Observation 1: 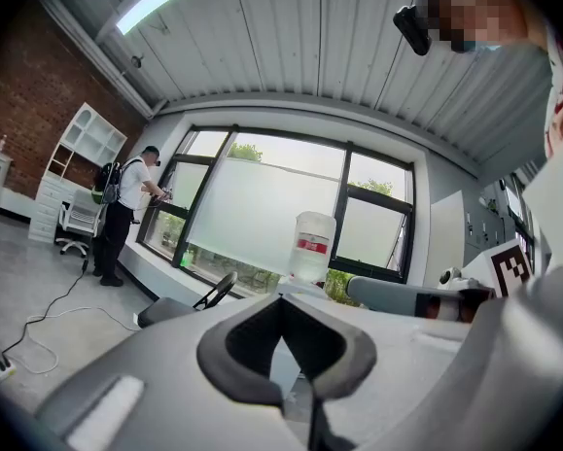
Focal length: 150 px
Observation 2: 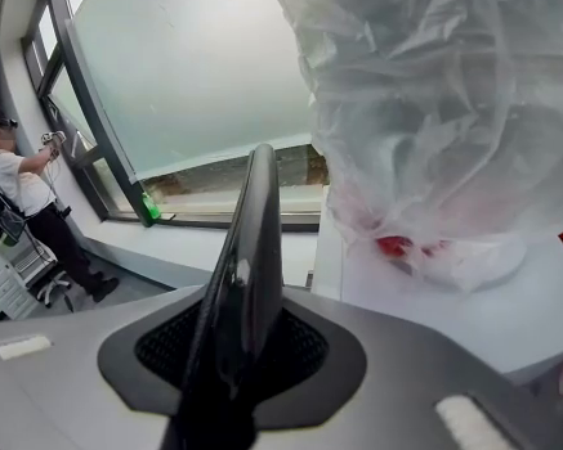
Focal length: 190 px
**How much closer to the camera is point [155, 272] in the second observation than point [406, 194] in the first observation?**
0.40 m

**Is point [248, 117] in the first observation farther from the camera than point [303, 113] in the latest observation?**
yes

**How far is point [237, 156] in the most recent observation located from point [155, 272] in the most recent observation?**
0.92 m

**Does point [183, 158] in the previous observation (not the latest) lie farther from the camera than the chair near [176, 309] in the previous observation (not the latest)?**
yes

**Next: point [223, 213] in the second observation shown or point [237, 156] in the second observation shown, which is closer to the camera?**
point [237, 156] in the second observation shown

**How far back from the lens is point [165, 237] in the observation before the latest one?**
1.79 m

